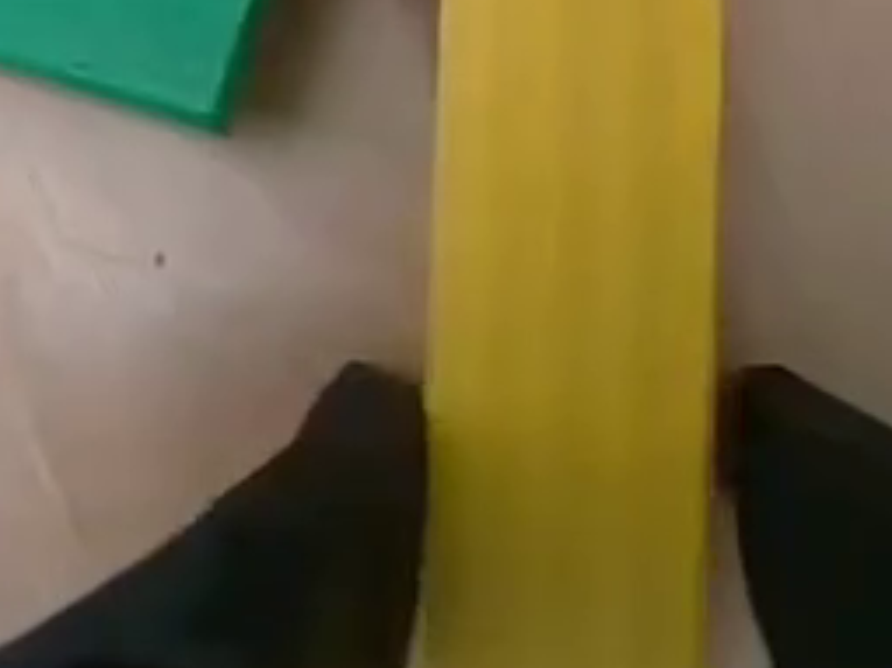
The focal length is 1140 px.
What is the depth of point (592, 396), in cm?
9.2
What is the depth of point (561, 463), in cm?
9.2
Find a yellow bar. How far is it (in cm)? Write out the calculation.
Location: (578, 113)
Endpoints: (427, 385), (711, 392)
Size in pixels = sqrt((711 - 427)^2 + (392 - 385)^2) = 284 px
Real size ≈ 2.3 cm
Distance from the camera = focal length * real size / size in pixels = 1140 * 2.3 / 284 = 9.2 cm
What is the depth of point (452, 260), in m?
0.092
